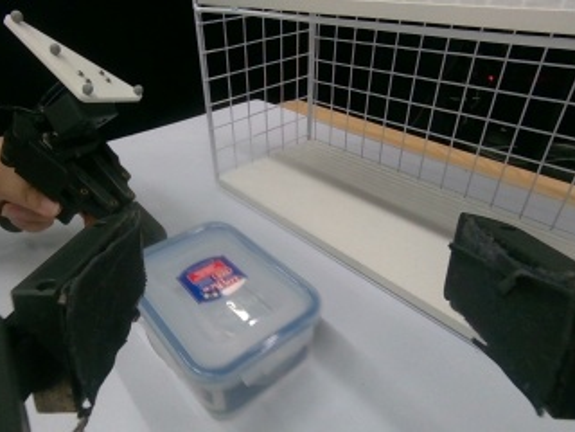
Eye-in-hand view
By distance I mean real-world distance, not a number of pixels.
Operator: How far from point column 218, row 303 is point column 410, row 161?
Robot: 327 mm
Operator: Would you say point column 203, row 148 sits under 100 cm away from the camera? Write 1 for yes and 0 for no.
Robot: 1
